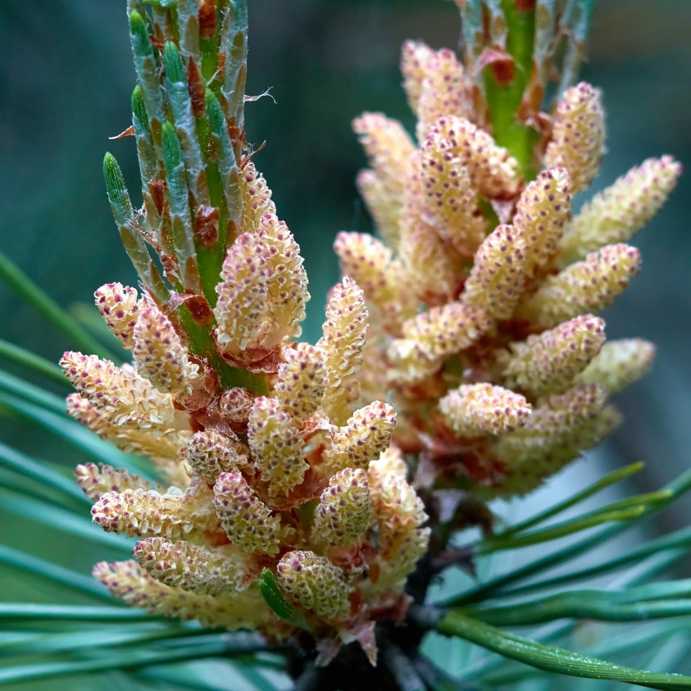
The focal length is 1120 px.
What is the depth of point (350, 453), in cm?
10.0
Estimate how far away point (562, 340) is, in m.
0.112
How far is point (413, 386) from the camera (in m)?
0.127
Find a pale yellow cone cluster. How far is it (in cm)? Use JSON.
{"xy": [256, 442], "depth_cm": 9.5}
